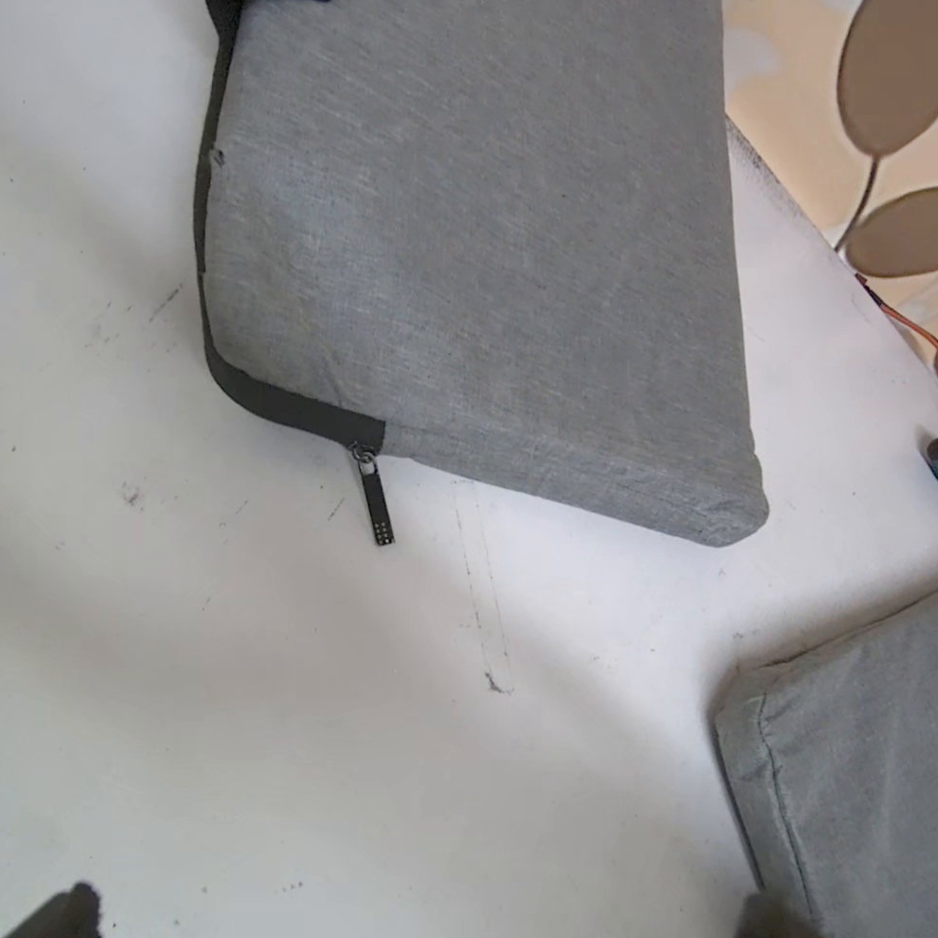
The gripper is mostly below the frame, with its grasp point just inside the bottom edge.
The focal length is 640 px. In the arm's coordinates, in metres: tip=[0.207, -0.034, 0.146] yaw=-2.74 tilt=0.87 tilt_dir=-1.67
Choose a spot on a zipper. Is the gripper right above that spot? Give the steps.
Zipper: pixel (364, 454)
Spot straight below the gripper: (211, 831)
Offset right in the picture ≈ 0.045 m
Offset up in the picture ≈ 0.130 m
Picture right, in the arm's axes = (cos(yaw), sin(yaw)) = (cos(-2.74), sin(-2.74)) = (-0.920, -0.391)
Picture up, in the arm's axes = (-sin(yaw), cos(yaw)) = (0.391, -0.920)
Move = offset right · picture right + offset up · picture up = 0.045 · (-0.920, -0.391) + 0.130 · (0.391, -0.920) = (0.009, -0.137) m
New position = tip + move = (0.207, -0.034) + (0.009, -0.137) = (0.216, -0.171) m
Length of the move = √(0.009² + (-0.137)²) = 0.137 m
Lined up (within 0.02 m)? 0.137 ≥ 0.02, so no
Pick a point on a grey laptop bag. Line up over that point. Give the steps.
Grey laptop bag: pixel (466, 201)
Spot straight below the gripper: (211, 831)
Offset right in the picture ≈ 0.075 m
Offset up in the picture ≈ 0.229 m
Picture right, in the arm's axes = (cos(yaw), sin(yaw)) = (cos(-2.74), sin(-2.74)) = (-0.920, -0.391)
Picture up, in the arm's axes = (-sin(yaw), cos(yaw)) = (0.391, -0.920)
Move = offset right · picture right + offset up · picture up = 0.075 · (-0.920, -0.391) + 0.229 · (0.391, -0.920) = (0.021, -0.240) m
New position = tip + move = (0.207, -0.034) + (0.021, -0.240) = (0.228, -0.274) m
Length of the move = √(0.021² + (-0.240)²) = 0.241 m
Lined up before moving (within 0.02 m)? 0.241 ≥ 0.02, so no
